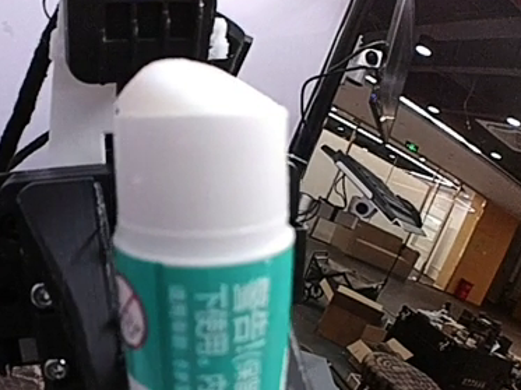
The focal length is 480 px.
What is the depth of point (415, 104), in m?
4.71
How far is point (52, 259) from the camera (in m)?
0.10
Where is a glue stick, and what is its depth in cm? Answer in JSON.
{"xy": [204, 232], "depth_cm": 5.2}
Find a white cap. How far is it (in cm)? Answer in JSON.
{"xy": [201, 139], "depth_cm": 5.0}
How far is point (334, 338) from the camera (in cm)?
369.0
